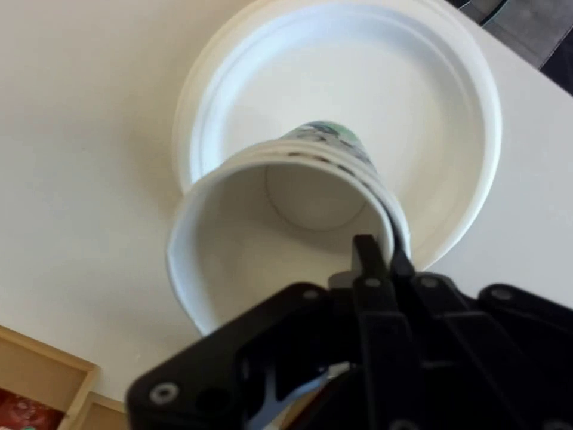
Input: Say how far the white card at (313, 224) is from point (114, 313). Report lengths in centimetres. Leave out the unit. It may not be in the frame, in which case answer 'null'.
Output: null
Input: Where in the image can you see a round white plate? It may not be in the frame, in which case answer 'null'.
Output: (416, 89)
Input: What's the z-distance of point (356, 21) from the camera (centimetres)? Leave out the unit.
Output: 27.9
